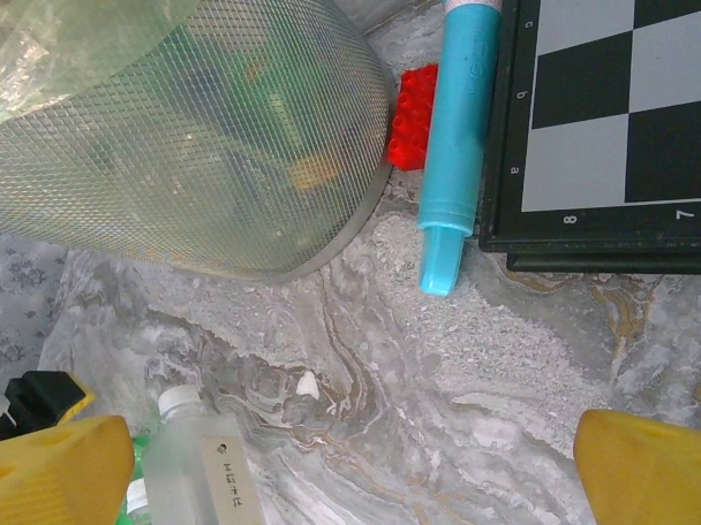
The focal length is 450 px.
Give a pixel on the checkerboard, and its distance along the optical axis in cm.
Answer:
[613,127], 18.8 cm

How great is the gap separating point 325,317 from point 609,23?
229 mm

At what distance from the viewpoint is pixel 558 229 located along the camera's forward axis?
0.192 metres

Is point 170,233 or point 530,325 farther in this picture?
point 170,233

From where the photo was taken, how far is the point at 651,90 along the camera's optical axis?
183 mm

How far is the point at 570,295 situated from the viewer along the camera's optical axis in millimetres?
222

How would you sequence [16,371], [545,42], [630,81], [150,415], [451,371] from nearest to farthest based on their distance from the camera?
[630,81]
[545,42]
[451,371]
[150,415]
[16,371]

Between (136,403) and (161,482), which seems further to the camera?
(136,403)

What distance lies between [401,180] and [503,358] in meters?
0.135

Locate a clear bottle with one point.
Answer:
(204, 465)

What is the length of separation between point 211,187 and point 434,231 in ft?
0.394

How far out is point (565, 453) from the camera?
0.675 ft

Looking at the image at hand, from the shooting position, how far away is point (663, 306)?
196mm

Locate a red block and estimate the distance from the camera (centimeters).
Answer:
[414, 116], 28.4 centimeters

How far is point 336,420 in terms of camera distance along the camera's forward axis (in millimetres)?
290

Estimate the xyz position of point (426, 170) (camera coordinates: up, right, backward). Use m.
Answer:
(0.052, 0.043, -0.257)

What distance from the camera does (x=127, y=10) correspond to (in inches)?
6.33

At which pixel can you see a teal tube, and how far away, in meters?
(464, 127), 0.248 meters

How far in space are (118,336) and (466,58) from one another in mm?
457

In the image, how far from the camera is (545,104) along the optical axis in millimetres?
210

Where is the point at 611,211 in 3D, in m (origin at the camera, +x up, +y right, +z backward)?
(0.021, 0.105, -0.181)
